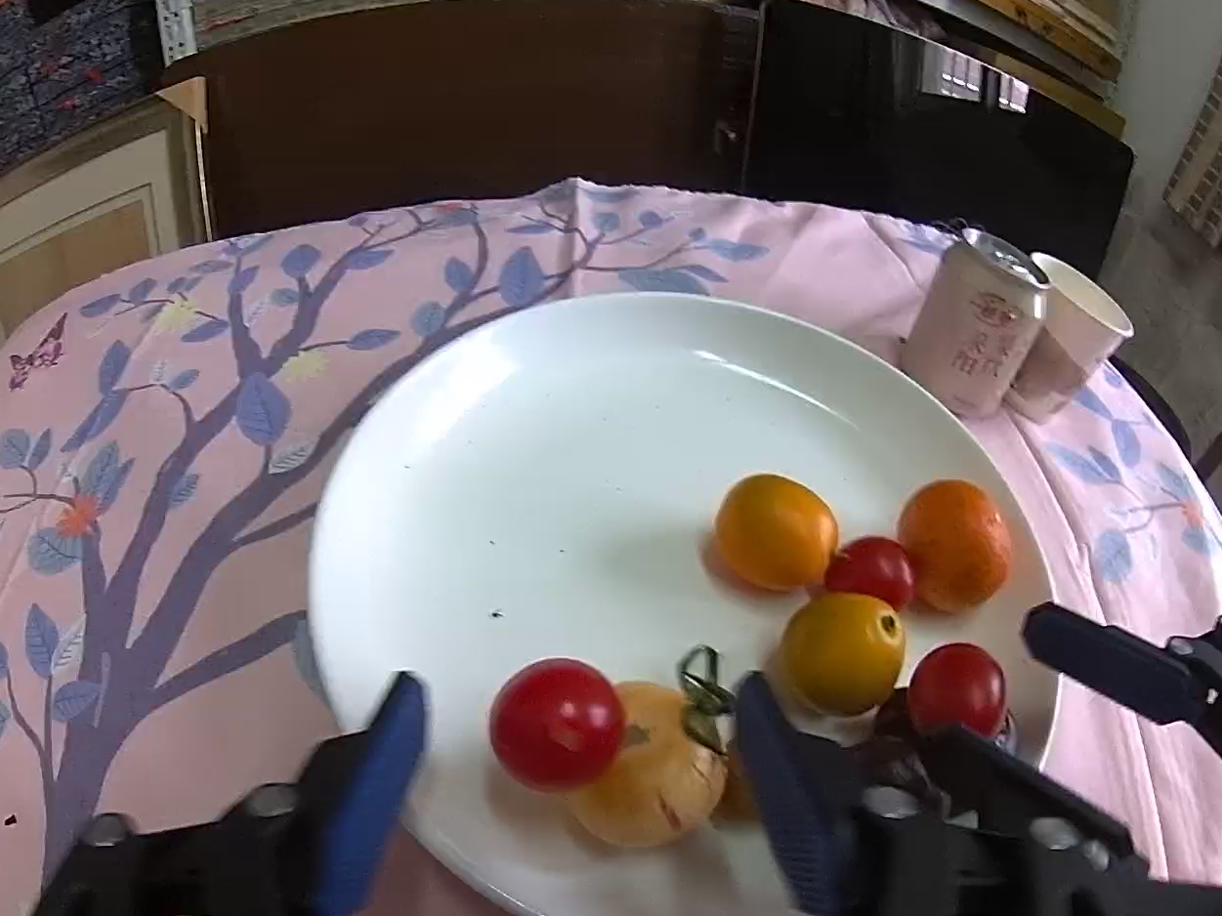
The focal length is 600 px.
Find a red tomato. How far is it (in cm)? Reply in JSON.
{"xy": [555, 724], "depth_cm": 11.7}
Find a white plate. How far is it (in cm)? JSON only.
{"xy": [550, 440], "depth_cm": 23.2}
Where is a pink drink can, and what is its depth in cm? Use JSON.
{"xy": [985, 338], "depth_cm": 23.5}
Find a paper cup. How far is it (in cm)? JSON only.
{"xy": [1077, 343], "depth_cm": 22.7}
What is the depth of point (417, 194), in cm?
83.0
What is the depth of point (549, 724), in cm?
11.7
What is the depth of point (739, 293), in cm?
31.9
